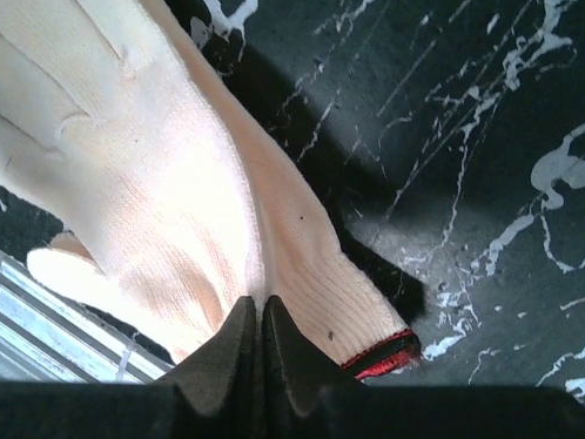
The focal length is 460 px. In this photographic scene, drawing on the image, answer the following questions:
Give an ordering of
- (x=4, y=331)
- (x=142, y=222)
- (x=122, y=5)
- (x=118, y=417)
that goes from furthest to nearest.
(x=4, y=331) > (x=142, y=222) > (x=122, y=5) > (x=118, y=417)

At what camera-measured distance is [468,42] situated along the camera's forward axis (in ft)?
0.473

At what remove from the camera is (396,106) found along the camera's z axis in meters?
0.157

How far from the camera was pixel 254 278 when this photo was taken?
0.480 feet

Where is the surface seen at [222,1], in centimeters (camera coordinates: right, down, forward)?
(-2.4, -7.5, 16.1)

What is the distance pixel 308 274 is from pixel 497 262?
0.067 meters

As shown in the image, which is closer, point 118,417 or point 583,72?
point 118,417

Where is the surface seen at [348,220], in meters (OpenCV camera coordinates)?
(0.021, 0.000, 0.177)

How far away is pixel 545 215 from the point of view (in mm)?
155

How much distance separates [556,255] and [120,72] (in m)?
0.167

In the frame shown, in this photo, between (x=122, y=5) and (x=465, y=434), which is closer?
(x=465, y=434)

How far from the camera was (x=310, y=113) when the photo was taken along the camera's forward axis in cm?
16.6

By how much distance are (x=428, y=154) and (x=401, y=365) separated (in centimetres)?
8.5

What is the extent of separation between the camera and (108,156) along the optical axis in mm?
181

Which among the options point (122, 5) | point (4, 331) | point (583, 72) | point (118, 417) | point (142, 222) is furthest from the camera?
point (4, 331)

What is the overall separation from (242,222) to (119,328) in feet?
0.406

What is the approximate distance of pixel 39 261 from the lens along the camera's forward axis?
21.3 cm

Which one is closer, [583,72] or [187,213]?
[583,72]

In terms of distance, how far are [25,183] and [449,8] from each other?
0.578 feet

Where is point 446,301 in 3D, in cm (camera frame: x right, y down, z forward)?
(5.9, 3.1, 17.7)

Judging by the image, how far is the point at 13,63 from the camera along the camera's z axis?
0.590ft

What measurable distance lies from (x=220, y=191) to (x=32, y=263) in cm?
11.9

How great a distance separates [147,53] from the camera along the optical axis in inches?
6.36
